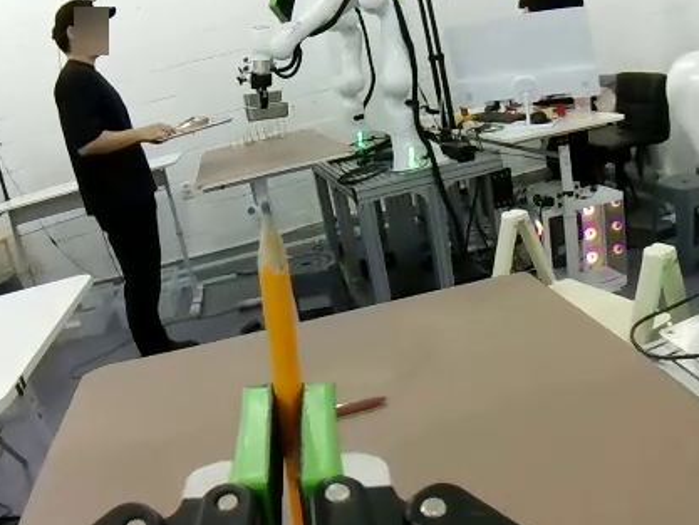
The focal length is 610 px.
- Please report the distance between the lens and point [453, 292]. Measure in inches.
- 30.9 in
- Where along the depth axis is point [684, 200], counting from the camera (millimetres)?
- 2756 mm
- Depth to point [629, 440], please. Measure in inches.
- 17.3 in
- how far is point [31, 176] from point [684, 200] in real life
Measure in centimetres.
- 407.2 cm
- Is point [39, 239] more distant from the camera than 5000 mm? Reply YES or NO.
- NO
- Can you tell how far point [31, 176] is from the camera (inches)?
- 150.2 in
